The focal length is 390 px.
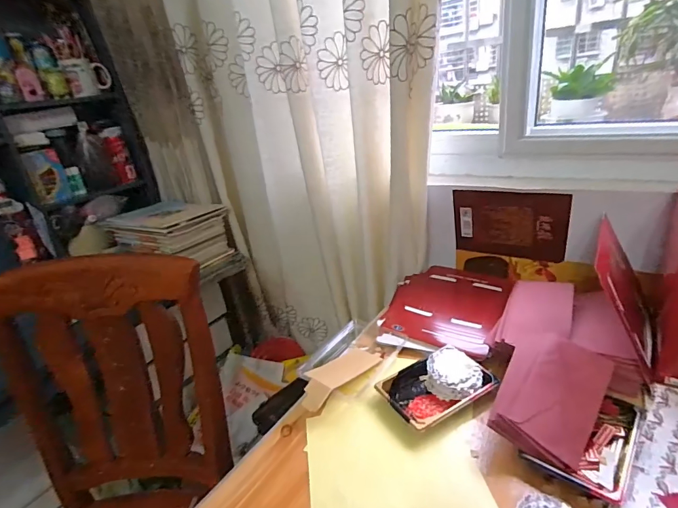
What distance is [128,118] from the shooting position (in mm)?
1250

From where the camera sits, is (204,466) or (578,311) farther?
(204,466)

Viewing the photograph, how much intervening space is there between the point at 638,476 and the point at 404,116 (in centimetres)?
66.8

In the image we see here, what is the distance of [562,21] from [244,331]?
1437 millimetres

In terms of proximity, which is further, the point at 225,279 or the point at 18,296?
the point at 225,279

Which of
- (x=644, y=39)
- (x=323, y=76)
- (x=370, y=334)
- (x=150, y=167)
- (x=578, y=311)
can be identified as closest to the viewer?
(x=578, y=311)

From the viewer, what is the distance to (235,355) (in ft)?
4.395

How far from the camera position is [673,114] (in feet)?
2.951

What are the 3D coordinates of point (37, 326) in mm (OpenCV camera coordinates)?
(-605, 147, 806)

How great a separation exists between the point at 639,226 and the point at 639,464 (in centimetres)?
42.8

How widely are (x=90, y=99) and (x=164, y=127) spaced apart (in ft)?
0.721

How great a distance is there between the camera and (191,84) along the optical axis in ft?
3.497

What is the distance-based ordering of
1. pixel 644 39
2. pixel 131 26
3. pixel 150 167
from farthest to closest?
pixel 150 167
pixel 131 26
pixel 644 39

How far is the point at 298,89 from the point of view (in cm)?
90.4

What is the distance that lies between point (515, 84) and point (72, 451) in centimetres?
118.1

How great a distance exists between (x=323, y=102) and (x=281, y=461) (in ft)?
2.366

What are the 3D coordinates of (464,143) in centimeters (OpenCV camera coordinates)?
(28.8, -25.3, 87.7)

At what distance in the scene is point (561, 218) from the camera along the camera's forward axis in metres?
0.762

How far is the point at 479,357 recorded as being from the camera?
2.113 ft

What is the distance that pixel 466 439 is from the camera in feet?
1.718

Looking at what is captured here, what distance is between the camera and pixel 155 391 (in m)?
0.836

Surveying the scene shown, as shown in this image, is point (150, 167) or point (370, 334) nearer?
point (370, 334)

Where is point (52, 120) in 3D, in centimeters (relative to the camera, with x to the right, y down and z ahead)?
(-78.6, -36.8, 109.7)
